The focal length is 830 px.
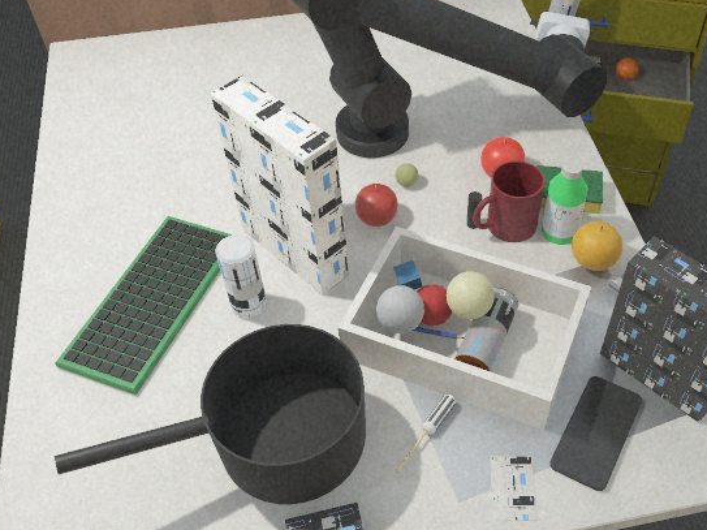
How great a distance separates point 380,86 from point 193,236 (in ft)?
1.258

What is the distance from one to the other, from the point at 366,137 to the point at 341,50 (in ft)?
0.629

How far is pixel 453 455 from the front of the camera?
1.084 meters

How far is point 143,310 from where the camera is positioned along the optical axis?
1.245m

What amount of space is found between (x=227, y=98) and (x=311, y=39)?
0.597 m

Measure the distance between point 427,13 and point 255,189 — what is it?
0.370 metres

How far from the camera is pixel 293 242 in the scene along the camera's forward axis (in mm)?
1229

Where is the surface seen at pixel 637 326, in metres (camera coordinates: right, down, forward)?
(0.372, 0.080, 1.067)

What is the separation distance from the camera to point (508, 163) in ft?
4.205

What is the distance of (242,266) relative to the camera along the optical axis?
115.2cm

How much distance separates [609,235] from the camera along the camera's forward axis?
1.218 m

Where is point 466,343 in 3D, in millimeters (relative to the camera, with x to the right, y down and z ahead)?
(155, 107, 1134)

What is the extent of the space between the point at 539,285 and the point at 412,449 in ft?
0.989

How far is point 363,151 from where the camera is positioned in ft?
4.712

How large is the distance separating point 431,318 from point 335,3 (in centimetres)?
46.8

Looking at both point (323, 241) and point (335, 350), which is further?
point (323, 241)

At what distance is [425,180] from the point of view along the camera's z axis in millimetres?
1409

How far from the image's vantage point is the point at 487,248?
1.306 meters

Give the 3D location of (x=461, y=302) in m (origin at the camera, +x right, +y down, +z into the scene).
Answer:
(0.147, 0.051, 1.122)
